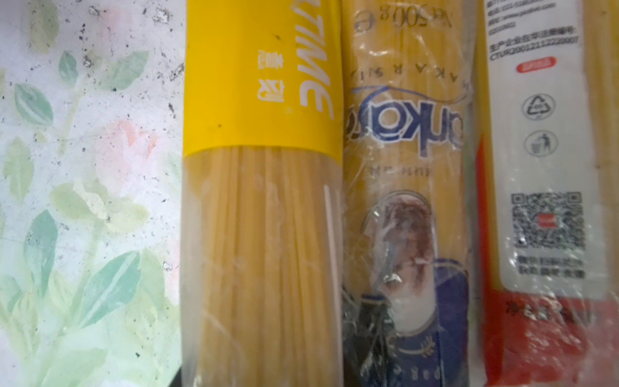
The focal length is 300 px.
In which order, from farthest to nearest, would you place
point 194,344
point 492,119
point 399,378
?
point 492,119
point 399,378
point 194,344

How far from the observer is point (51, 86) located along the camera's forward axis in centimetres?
16.8

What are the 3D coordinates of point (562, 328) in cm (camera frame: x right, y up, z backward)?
(10.4, -5.3, -14.2)

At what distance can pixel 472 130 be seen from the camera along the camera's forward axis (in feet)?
0.535

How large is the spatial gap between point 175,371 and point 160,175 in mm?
106

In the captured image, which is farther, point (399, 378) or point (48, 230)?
point (48, 230)

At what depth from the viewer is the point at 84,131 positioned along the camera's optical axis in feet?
0.549

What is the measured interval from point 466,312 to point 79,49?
260 millimetres

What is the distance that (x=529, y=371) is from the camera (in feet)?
0.481

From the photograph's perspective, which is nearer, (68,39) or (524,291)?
(524,291)

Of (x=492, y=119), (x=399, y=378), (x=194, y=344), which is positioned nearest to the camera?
(x=194, y=344)

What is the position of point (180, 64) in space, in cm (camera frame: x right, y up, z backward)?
(-8.1, 7.4, -17.2)

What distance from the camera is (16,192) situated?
0.164 metres

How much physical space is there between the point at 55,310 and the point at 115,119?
0.116 meters

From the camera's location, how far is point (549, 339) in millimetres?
144

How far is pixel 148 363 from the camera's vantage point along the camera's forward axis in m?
0.161

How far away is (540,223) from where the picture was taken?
0.477 ft

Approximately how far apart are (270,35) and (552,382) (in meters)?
0.177

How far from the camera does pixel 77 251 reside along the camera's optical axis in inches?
6.42

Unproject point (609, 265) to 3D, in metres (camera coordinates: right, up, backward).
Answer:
(0.119, -0.027, -0.139)

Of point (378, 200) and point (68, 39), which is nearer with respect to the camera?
point (378, 200)

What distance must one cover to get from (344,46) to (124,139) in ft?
0.452

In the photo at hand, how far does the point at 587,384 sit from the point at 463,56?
5.57 inches
